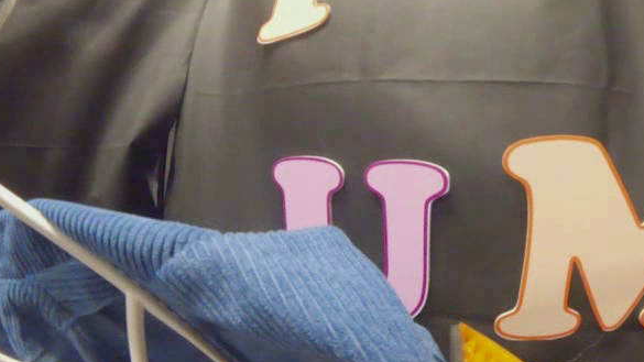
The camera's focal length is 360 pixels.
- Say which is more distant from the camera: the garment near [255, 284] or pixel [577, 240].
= pixel [577, 240]
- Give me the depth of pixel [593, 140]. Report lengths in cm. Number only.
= 32
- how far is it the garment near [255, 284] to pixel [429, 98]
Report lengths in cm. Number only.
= 44
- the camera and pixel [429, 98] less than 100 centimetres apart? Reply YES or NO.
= YES
